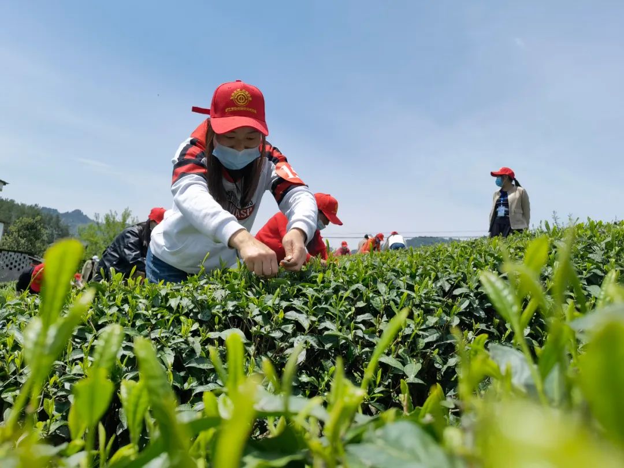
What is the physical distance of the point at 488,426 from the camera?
0.86 feet

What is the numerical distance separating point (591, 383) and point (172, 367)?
173 centimetres

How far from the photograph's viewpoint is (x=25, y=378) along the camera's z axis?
63.6 inches

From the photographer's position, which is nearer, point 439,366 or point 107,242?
point 439,366

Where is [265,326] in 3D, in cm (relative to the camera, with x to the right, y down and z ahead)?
(-20, 39, 191)

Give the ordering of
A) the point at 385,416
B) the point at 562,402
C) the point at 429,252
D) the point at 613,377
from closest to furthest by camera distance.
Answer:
the point at 613,377 < the point at 562,402 < the point at 385,416 < the point at 429,252

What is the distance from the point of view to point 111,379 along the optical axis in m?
1.60

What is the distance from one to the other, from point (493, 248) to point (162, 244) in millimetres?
2235

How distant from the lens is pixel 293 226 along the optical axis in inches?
102

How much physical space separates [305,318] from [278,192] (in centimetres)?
134

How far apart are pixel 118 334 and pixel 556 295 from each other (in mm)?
470

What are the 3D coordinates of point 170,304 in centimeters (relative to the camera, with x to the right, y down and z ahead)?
(-64, 32, 203)

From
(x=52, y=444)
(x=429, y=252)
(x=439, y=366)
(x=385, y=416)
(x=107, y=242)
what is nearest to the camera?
(x=385, y=416)

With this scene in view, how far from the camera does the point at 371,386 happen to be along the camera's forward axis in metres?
1.72

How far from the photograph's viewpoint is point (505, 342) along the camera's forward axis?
2047 mm

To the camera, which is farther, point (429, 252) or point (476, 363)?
point (429, 252)

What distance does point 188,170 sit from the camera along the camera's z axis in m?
2.62

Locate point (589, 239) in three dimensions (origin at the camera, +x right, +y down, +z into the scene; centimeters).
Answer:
(197, 4, 320)

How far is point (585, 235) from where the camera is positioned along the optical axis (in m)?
3.30

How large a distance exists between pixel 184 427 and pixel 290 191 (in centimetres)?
264

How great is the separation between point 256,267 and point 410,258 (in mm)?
1251

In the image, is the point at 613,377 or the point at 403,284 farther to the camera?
the point at 403,284

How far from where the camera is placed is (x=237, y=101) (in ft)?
9.14
